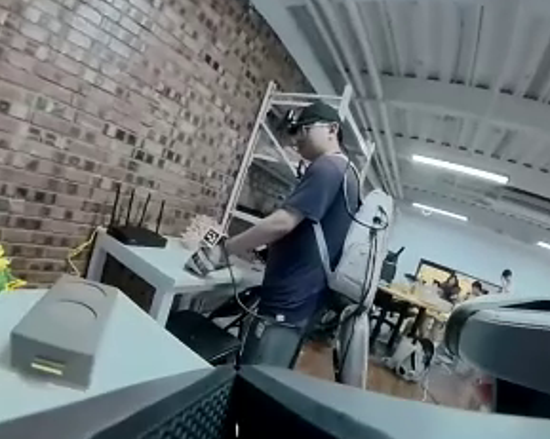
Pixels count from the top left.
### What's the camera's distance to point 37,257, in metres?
0.966 metres

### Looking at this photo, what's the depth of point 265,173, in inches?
90.9 inches

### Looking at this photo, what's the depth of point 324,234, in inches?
39.5 inches

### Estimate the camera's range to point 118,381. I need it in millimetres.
350 millimetres

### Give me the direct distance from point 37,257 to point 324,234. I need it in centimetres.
117.9 centimetres

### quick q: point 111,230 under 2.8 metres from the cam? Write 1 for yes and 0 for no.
1

